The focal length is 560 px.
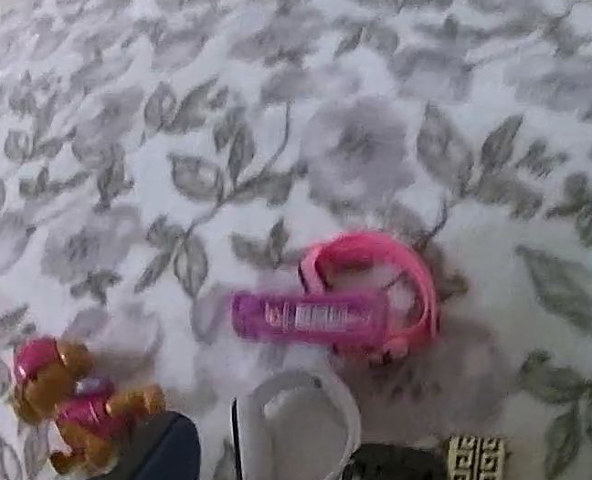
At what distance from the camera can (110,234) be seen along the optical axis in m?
0.320

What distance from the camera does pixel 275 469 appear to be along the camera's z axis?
8.10 inches

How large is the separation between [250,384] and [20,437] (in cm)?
13.5

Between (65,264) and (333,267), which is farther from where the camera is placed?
(65,264)

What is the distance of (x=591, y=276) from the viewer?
0.214 m

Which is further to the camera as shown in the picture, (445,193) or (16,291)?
(16,291)

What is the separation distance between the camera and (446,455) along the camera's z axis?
19.3 centimetres

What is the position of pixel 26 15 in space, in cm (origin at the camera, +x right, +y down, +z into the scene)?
(-36.2, -28.3, 62.9)

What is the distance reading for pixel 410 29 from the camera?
352mm

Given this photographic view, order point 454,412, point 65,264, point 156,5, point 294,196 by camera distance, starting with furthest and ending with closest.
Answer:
point 156,5
point 65,264
point 294,196
point 454,412

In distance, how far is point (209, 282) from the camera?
0.276 metres

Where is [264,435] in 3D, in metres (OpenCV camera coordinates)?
(-0.014, 0.074, 0.207)

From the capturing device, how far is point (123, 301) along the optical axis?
0.940ft

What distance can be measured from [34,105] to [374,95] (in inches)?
12.46

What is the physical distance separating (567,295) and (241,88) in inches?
9.72

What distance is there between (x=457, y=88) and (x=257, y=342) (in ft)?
0.596

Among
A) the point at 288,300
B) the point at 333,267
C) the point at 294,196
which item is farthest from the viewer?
the point at 294,196

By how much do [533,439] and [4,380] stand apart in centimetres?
27.3

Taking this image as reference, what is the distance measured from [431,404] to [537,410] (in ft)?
0.135

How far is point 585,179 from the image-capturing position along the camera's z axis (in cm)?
24.2

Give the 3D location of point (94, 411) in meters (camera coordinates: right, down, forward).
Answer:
(-0.090, 0.072, 0.226)

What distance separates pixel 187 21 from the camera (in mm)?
452

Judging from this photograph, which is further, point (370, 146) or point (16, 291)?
point (16, 291)
